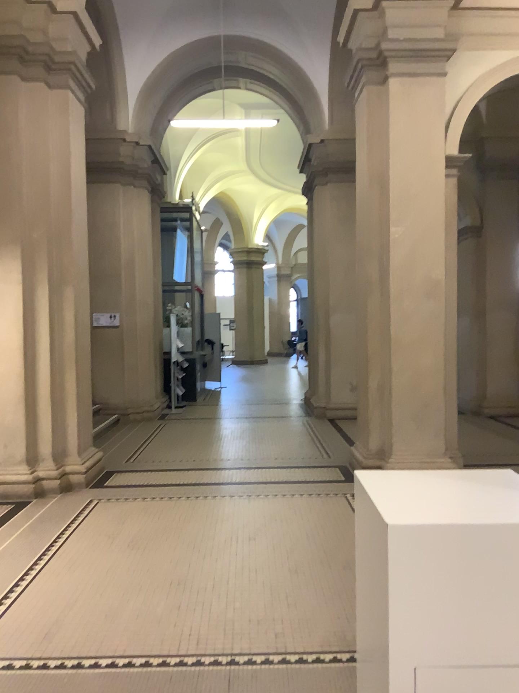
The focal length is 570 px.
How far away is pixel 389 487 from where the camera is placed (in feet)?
6.47

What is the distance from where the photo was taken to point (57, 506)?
16.4 ft

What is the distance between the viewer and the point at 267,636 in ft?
9.59

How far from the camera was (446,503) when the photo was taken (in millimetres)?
1830

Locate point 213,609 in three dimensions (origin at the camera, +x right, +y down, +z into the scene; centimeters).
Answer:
(-25, 151, 321)

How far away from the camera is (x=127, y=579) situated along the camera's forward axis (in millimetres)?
3586

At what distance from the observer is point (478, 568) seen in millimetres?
1634

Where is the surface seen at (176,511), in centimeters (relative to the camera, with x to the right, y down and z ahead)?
(-70, 146, 485)

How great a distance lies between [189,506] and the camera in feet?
16.3

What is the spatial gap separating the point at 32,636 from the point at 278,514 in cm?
220

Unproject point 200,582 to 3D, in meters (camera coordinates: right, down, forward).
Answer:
(-0.36, 1.50, 3.54)

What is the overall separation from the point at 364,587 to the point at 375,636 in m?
0.15

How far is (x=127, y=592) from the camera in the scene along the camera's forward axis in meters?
3.41

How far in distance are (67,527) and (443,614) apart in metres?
3.56

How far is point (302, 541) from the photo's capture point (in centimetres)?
412
